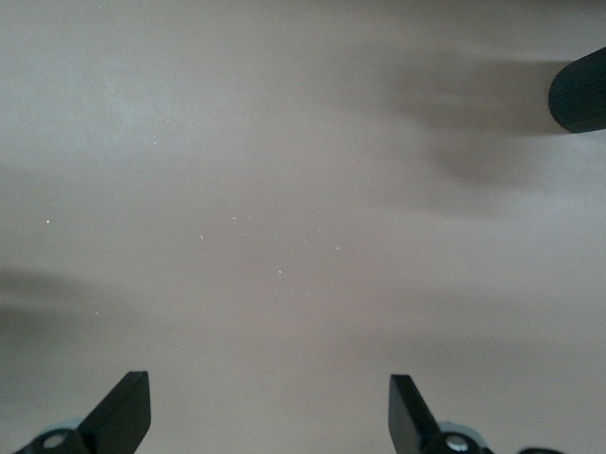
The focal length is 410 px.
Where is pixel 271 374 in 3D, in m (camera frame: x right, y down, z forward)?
(-0.046, 0.218, 0.598)

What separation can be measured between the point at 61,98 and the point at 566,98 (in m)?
0.661

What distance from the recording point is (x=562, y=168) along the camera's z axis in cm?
56.4

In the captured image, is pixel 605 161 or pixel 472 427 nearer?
pixel 605 161

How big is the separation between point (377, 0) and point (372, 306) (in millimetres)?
414

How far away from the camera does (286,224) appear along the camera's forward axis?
0.572 metres

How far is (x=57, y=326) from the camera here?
23.20 inches

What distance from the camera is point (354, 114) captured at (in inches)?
21.86

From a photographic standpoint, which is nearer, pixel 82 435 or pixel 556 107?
pixel 82 435

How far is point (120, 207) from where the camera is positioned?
569 millimetres

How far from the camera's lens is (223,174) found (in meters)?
0.564

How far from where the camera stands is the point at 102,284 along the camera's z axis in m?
0.582

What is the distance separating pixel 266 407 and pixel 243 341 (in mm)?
108

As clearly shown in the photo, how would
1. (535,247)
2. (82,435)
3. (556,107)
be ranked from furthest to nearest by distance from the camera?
(535,247) > (556,107) > (82,435)

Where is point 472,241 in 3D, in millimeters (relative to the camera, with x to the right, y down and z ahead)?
(239, 20, 575)

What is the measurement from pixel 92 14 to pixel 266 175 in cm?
31.2

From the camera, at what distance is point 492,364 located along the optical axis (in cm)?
59.6

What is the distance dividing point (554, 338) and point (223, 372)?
1.606 ft

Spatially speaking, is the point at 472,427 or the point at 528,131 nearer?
the point at 528,131

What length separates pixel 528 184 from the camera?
1.859 feet

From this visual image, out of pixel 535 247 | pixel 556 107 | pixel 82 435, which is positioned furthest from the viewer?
pixel 535 247

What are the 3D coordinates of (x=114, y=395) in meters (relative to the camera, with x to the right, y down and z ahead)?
(-0.060, 0.053, 0.127)

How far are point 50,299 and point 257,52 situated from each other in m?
0.457
